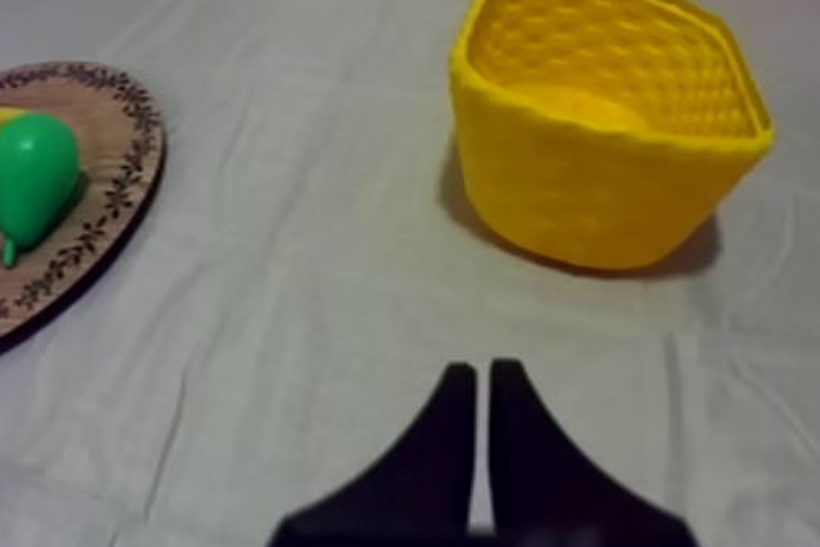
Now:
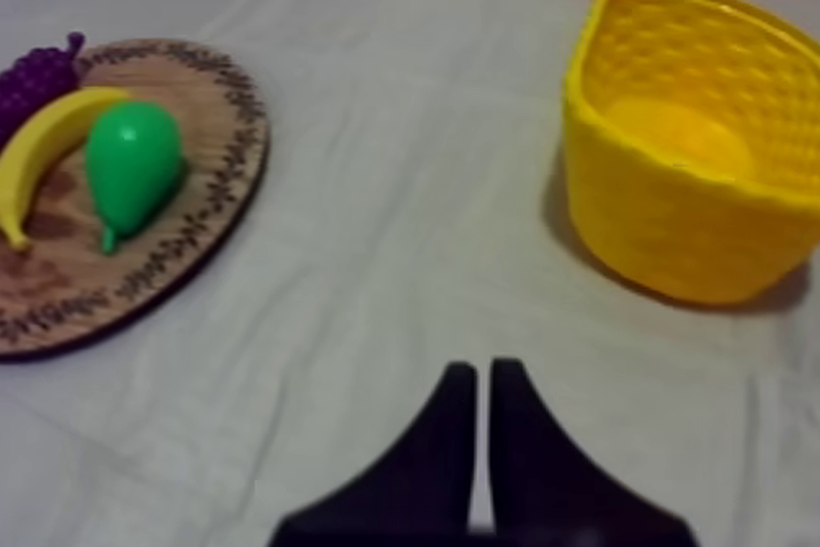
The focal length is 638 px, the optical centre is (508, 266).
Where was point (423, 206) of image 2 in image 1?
[319, 199]
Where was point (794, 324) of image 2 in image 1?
[708, 283]
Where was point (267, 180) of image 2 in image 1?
[164, 185]
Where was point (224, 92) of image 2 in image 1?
[122, 106]
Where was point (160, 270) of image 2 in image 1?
[59, 277]
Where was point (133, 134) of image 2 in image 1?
[30, 143]
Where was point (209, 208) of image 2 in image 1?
[107, 214]
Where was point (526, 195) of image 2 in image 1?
[422, 181]
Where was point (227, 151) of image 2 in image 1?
[125, 160]
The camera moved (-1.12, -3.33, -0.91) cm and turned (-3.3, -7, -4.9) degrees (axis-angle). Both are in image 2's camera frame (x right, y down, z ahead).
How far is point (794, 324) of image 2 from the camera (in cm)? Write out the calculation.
Match in image 1: (708, 283)
Lens distortion: too large to triangulate
Estimated depth ≈ 37.4 cm
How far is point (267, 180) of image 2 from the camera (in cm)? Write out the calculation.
Match in image 1: (164, 185)
Lens distortion: too large to triangulate
Estimated depth ≈ 38.7 cm
